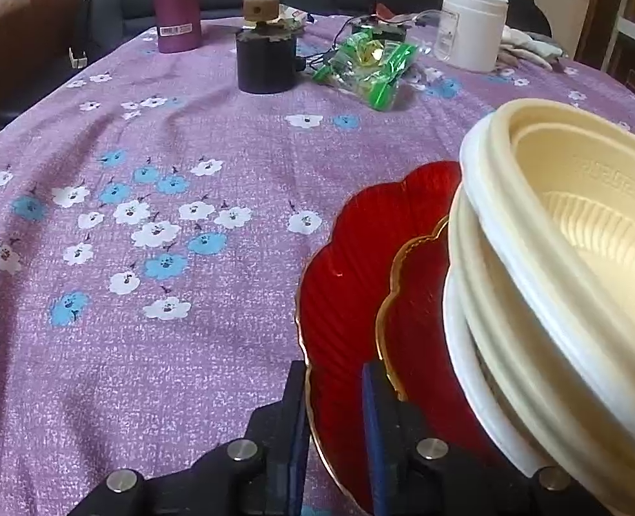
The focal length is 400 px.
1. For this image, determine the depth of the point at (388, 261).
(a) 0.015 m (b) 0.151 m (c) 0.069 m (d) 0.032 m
(b) 0.151 m
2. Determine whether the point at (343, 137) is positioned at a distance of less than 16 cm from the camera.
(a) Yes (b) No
(b) No
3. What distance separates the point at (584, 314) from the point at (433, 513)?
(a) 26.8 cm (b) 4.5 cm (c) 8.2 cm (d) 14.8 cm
(b) 4.5 cm
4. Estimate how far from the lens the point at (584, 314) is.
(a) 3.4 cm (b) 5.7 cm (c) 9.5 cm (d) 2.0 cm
(b) 5.7 cm
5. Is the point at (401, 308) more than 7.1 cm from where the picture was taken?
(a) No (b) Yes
(b) Yes
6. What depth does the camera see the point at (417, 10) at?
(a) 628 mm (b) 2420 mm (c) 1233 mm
(c) 1233 mm
